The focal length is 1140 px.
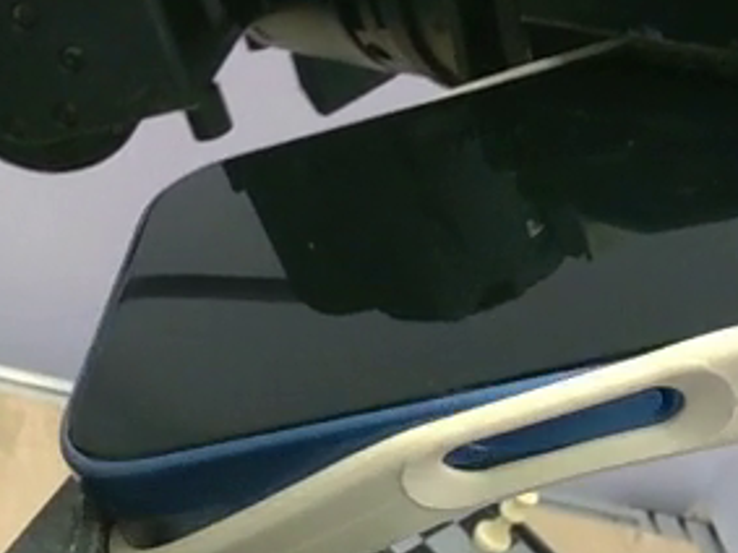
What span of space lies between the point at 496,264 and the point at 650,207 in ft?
0.05

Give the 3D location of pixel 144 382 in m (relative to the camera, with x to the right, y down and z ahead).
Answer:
(-0.024, 0.011, 0.119)

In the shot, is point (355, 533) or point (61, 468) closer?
point (355, 533)

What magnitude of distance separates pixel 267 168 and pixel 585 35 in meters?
0.04

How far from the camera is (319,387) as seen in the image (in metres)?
0.11

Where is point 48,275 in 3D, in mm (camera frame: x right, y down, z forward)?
(-218, -1, 752)

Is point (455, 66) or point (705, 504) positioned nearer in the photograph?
point (455, 66)

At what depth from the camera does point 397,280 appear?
0.12m

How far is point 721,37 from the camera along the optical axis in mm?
130

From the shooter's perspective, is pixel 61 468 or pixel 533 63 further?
pixel 61 468

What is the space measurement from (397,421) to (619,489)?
2.855ft

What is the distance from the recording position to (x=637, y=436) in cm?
9.9

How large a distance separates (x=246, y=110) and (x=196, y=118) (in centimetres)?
43.8

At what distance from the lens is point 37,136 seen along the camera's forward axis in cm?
25.4

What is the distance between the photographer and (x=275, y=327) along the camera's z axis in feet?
0.39

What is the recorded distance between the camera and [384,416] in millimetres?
101

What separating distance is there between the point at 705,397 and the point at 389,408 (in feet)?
0.09

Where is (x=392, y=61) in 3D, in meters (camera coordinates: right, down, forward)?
(0.004, -0.041, 0.222)

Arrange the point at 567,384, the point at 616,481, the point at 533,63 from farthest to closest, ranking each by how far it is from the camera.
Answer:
the point at 616,481, the point at 533,63, the point at 567,384

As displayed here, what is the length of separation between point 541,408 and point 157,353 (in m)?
0.05

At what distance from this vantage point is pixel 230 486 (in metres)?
0.11

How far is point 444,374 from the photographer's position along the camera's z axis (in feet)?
0.34

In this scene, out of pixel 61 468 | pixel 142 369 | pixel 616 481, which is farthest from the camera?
pixel 616 481
